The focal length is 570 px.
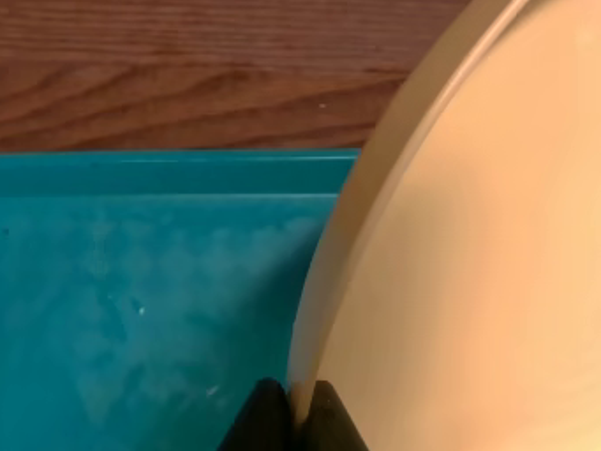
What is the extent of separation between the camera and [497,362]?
0.117 metres

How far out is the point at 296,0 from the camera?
0.283 metres

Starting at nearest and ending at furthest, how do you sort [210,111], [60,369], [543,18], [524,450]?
[543,18] → [524,450] → [60,369] → [210,111]

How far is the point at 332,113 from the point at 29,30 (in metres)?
0.154

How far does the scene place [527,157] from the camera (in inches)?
4.09

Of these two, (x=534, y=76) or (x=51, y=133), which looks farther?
(x=51, y=133)

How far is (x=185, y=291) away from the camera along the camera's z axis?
0.809ft

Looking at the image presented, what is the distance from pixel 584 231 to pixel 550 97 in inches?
1.17

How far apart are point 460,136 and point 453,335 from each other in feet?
0.127

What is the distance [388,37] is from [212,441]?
0.664ft

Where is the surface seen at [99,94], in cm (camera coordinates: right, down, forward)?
(-9.6, -6.3, 26.9)

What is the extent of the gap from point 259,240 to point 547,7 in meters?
0.175

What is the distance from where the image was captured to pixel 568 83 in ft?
0.331

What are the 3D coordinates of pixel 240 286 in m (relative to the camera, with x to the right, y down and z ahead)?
(-0.026, 0.026, 0.248)

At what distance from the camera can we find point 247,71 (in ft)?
0.900

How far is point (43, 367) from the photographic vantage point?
23.7cm

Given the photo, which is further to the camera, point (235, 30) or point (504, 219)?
point (235, 30)

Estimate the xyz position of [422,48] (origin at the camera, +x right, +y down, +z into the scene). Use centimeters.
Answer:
(6.0, -8.8, 28.0)

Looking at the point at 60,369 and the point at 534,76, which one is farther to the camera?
the point at 60,369

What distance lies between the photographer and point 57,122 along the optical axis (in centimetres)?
26.4

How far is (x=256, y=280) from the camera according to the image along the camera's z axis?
24.9cm

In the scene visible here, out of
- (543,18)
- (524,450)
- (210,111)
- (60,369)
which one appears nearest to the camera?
(543,18)

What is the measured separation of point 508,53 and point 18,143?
0.235m
